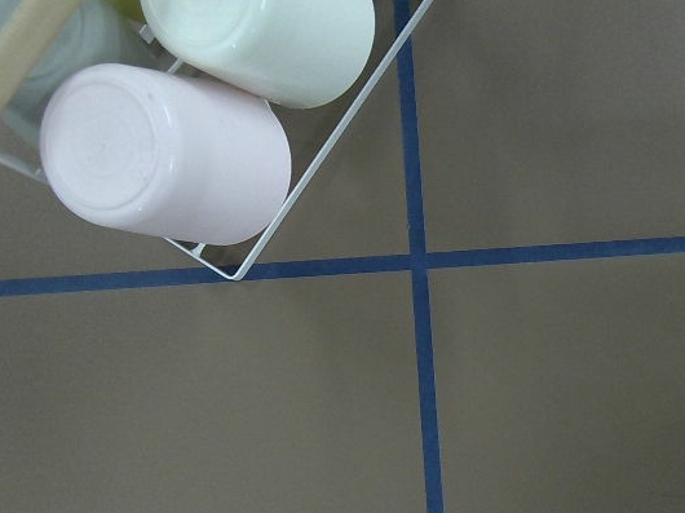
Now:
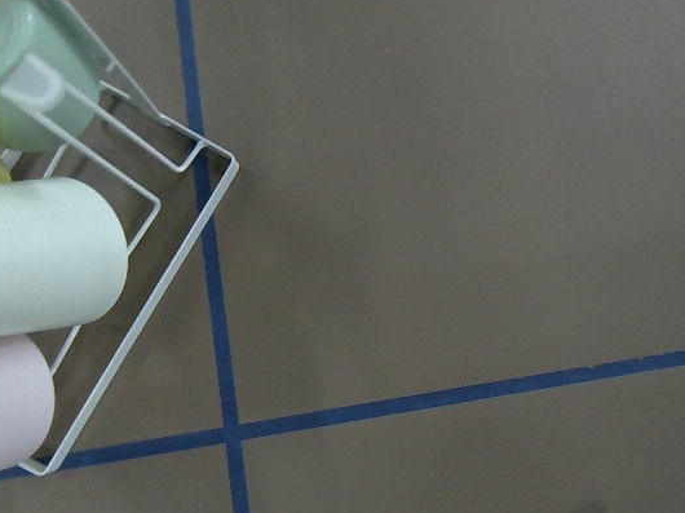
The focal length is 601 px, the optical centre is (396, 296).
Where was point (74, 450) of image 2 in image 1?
[259, 261]
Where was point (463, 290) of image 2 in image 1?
[666, 138]
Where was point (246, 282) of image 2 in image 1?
[441, 109]
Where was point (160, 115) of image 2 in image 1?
out of view
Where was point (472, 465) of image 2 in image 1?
[661, 317]
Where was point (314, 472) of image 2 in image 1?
[500, 307]
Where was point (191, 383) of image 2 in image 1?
[380, 206]
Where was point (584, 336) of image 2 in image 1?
out of view
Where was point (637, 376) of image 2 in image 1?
out of view
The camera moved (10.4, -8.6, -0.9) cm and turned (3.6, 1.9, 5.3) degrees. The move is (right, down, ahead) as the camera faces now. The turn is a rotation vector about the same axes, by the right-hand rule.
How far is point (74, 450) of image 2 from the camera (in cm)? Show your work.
Same point in image 1: (259, 261)
Lens distortion: small
Corrected for the turn = (259, 261) rotated by (-3.6, -1.9, -5.3) degrees = (237, 312)
Shift in x = 237 - 74 = 163 px
Pixels from centre = 237 - 396 = -159 px
Depth = (focal length * move right - pixels from centre * move ahead) / shift = (601 * 10.4 - (-159) * (-0.9)) / 163 = (6250.4 - 143.1) / 163 = 6107.3 / 163 = 37.5 cm
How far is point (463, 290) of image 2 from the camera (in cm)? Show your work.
Same point in image 1: (666, 138)
Lens distortion: small
Corrected for the turn = (666, 138) rotated by (-3.6, -1.9, -5.3) degrees = (625, 157)
Shift in x = 625 - 463 = 162 px
Pixels from centre = 625 - 396 = 229 px
Depth = (focal length * move right - pixels from centre * move ahead) / shift = (601 * 10.4 - 229 * (-0.9)) / 162 = (6250.4 - (-206.1)) / 162 = 6456.5 / 162 = 39.9 cm
